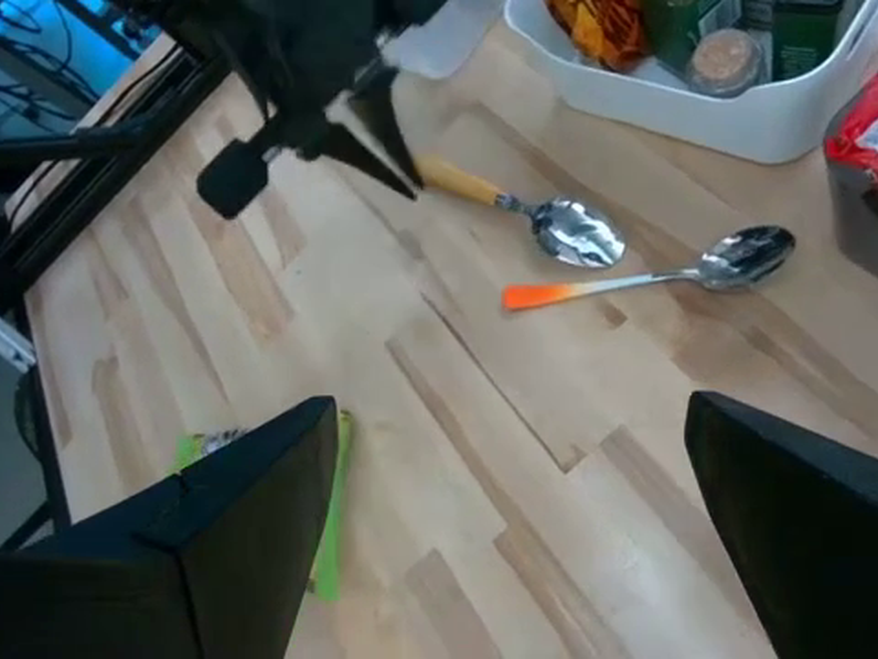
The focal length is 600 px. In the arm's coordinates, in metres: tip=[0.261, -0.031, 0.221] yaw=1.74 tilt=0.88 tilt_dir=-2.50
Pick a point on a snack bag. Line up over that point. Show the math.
Snack bag: at (621, 44)
Going straight down, the gripper lands at: (715, 523)
Gap right in the picture: about -0.007 m
Gap up in the picture: about 0.283 m
Picture right, in the arm's axes = (cos(yaw), sin(yaw)) = (cos(1.74), sin(1.74)) = (-0.168, 0.986)
Picture up, in the arm's axes = (-sin(yaw), cos(yaw)) = (-0.986, -0.168)
Move = gap right * picture right + gap up * picture up = -0.007 * (-0.168, 0.986) + 0.283 * (-0.986, -0.168) = (-0.278, -0.054) m
Goal = tip + move = (0.261, -0.031) + (-0.278, -0.054) = (-0.017, -0.085) m
Distance to move = sqrt((-0.278)^2 + (-0.054)^2) = 0.283 m
Lined up before moving (within 0.02 m)? 0.283 >= 0.02, so no
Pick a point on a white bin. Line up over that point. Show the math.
White bin: at (767, 125)
Going straight down, the gripper lands at: (715, 523)
Gap right in the picture: about 0.060 m
Gap up in the picture: about 0.193 m
Picture right, in the arm's axes = (cos(yaw), sin(yaw)) = (cos(1.74), sin(1.74)) = (-0.168, 0.986)
Picture up, in the arm's axes = (-sin(yaw), cos(yaw)) = (-0.986, -0.168)
Move = gap right * picture right + gap up * picture up = 0.060 * (-0.168, 0.986) + 0.193 * (-0.986, -0.168) = (-0.200, 0.027) m
Goal = tip + move = (0.261, -0.031) + (-0.200, 0.027) = (0.061, -0.004) m
Distance to move = sqrt((-0.200)^2 + 0.027^2) = 0.202 m
Lined up before moving (within 0.02 m)? 0.202 >= 0.02, so no
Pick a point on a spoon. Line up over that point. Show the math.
Spoon: at (578, 238)
Going straight down, the gripper lands at: (715, 523)
Gap right in the picture: about -0.056 m
Gap up in the picture: about 0.176 m
Picture right, in the arm's axes = (cos(yaw), sin(yaw)) = (cos(1.74), sin(1.74)) = (-0.168, 0.986)
Picture up, in the arm's axes = (-sin(yaw), cos(yaw)) = (-0.986, -0.168)
Move = gap right * picture right + gap up * picture up = -0.056 * (-0.168, 0.986) + 0.176 * (-0.986, -0.168) = (-0.164, -0.085) m
Goal = tip + move = (0.261, -0.031) + (-0.164, -0.085) = (0.097, -0.116) m
Distance to move = sqrt((-0.164)^2 + (-0.085)^2) = 0.185 m
Lined up before moving (within 0.02 m)? 0.185 >= 0.02, so no
